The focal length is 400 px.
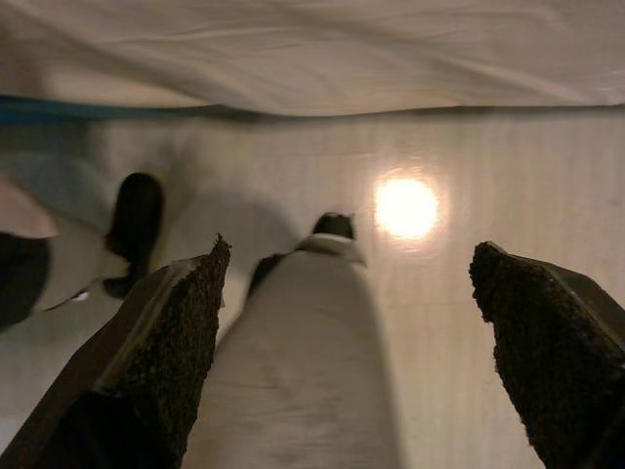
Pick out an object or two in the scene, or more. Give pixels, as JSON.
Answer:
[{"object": "floor", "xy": [460, 321]}]

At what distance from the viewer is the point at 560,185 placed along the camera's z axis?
612 millimetres

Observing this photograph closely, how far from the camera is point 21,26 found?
232mm

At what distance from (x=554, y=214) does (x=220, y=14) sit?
23.53 inches

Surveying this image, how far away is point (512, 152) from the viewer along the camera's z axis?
60.6cm

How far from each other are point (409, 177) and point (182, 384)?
22.67 inches

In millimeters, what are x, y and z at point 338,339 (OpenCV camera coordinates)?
(9, 39, 140)

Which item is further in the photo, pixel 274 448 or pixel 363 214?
pixel 363 214

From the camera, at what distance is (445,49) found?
27.0cm

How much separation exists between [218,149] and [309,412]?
0.552 meters

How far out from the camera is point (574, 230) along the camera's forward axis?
621mm

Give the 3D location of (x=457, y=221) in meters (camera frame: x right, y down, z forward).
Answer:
(0.231, -0.015, 0.620)

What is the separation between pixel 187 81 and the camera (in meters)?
0.311

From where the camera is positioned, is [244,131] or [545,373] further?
[244,131]

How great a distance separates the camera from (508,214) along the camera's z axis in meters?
0.618

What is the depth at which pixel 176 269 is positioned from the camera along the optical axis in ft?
0.285

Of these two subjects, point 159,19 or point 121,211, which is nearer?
point 159,19

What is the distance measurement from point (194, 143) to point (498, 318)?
58.7 cm
